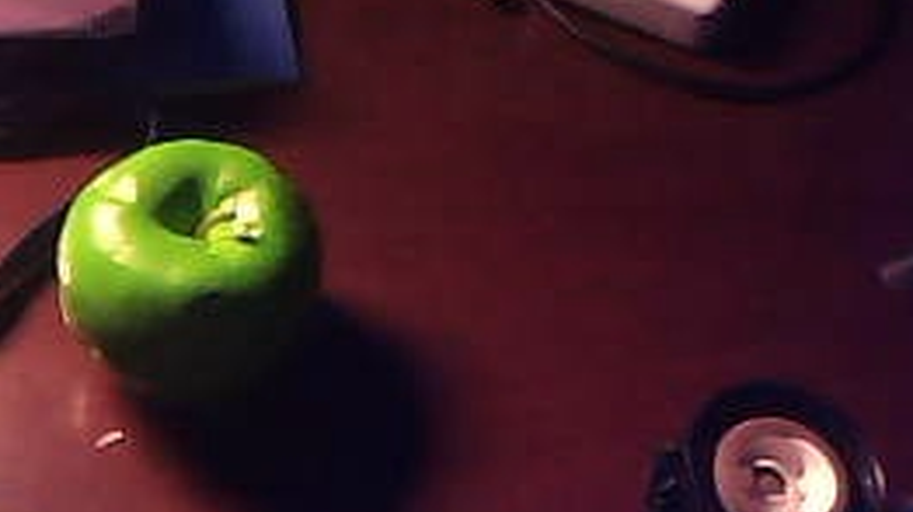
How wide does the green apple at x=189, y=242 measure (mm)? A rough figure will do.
approximately 80 mm
